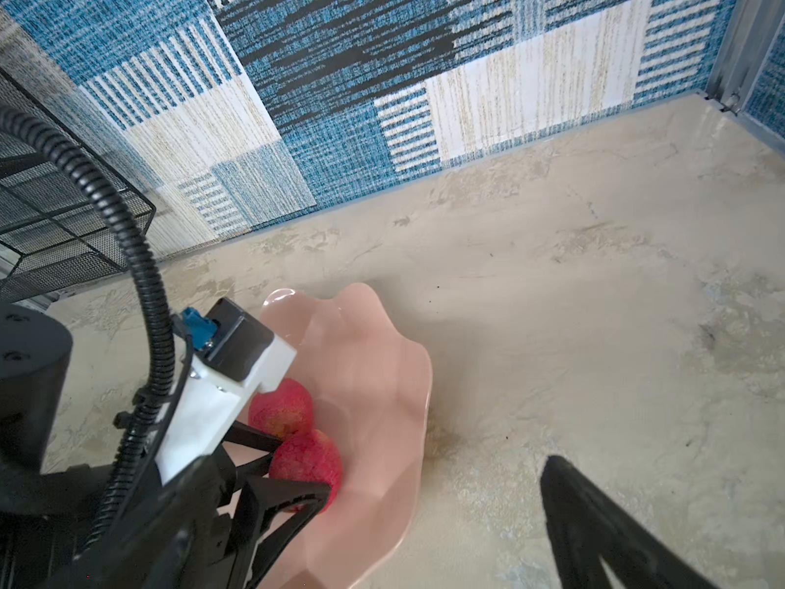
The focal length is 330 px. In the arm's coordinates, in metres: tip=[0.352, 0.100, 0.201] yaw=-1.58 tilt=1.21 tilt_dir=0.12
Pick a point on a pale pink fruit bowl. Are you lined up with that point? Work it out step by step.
Pale pink fruit bowl: at (363, 369)
Going straight down, the gripper lands at: (469, 549)
Offset right in the picture: about -0.071 m
Offset up in the picture: about 0.130 m
Picture right, in the arm's axes = (cos(yaw), sin(yaw)) = (cos(-1.58), sin(-1.58)) = (-0.009, -1.000)
Picture up, in the arm's axes = (-sin(yaw), cos(yaw)) = (1.000, -0.009)
Move = offset right * picture right + offset up * picture up = -0.071 * (-0.009, -1.000) + 0.130 * (1.000, -0.009) = (0.131, 0.070) m
Target = tip + move = (0.352, 0.100) + (0.131, 0.070) = (0.483, 0.170) m
Length of the move = sqrt(0.131^2 + 0.070^2) = 0.149 m
Lined up (within 0.02 m)? 0.149 >= 0.02, so no
